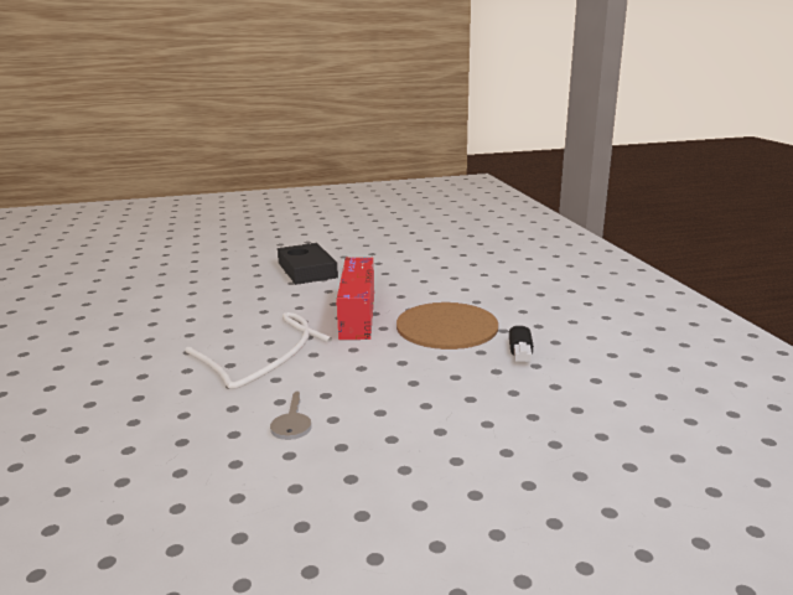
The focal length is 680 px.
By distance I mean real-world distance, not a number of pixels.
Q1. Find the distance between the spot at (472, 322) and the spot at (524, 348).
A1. 2.9 in

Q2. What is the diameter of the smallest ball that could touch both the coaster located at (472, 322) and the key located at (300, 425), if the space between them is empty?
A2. 4.4 in

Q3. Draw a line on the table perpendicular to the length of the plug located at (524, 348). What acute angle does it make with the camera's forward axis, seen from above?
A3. 84°

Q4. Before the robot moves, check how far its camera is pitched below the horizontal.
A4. 23°

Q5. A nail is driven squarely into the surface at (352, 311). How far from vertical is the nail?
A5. 90°

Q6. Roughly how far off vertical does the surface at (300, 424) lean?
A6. 89°

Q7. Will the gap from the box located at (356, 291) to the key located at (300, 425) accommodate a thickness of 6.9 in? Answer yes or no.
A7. No

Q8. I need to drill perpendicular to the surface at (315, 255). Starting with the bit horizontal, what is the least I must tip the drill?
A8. 90°

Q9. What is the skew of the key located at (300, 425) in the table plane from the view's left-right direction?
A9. 71°

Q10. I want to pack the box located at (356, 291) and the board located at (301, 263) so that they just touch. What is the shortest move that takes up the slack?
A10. 1.8 in

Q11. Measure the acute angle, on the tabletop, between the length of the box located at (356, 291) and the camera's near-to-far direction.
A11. 0°

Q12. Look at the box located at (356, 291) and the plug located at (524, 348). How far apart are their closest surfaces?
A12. 4.4 in

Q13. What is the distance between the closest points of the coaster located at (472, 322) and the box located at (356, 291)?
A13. 0.8 in

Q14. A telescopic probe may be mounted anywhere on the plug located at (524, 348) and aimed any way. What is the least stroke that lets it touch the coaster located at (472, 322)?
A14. 0.5 in

